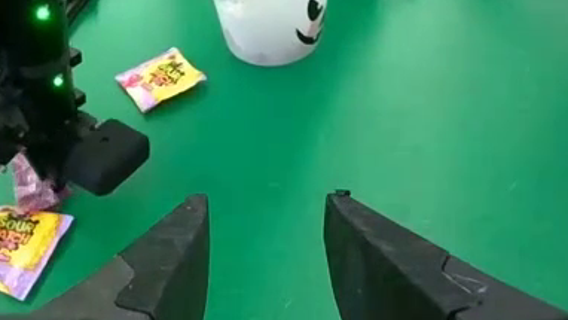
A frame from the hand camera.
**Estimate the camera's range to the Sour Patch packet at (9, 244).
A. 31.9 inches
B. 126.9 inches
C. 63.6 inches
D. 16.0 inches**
D

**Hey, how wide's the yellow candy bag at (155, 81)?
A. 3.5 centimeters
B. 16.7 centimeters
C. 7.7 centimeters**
C

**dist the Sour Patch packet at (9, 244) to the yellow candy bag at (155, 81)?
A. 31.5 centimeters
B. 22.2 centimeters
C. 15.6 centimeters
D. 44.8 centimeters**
B

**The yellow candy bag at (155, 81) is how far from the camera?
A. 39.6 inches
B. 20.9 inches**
B

